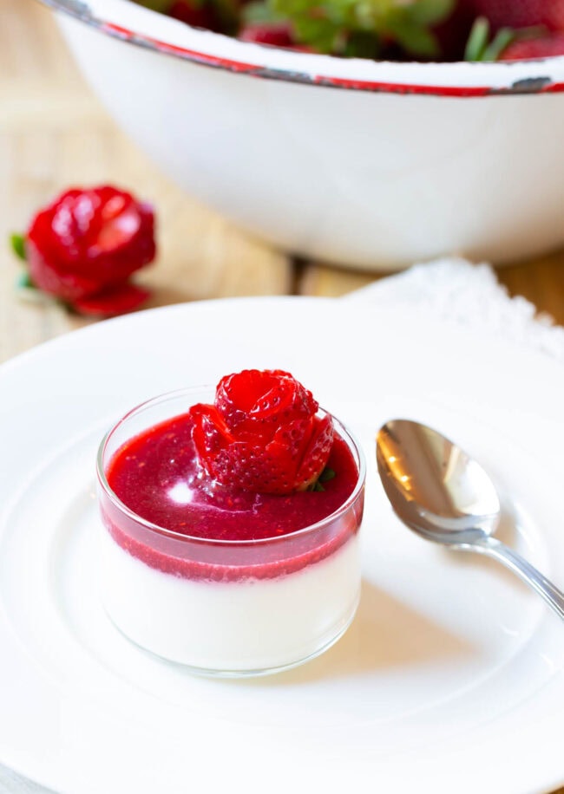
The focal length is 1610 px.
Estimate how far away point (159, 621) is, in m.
0.423
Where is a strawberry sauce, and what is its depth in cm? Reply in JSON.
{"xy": [220, 510], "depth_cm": 42.0}
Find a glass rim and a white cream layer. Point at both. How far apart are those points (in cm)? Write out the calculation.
Glass rim: at (216, 540), depth ≈ 40.6 cm
White cream layer: at (231, 611), depth ≈ 41.8 cm
Offset across the image ≈ 2.0 cm
Depth offset = 41.8 - 40.6 = 1.2 cm
Distance = sqrt(offset across the image^2 + depth offset^2) = sqrt(2.0^2 + 1.2^2) = 2.3 cm
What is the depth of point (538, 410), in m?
0.515
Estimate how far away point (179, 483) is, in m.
0.431
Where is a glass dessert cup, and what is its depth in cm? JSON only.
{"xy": [227, 575], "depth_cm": 41.2}
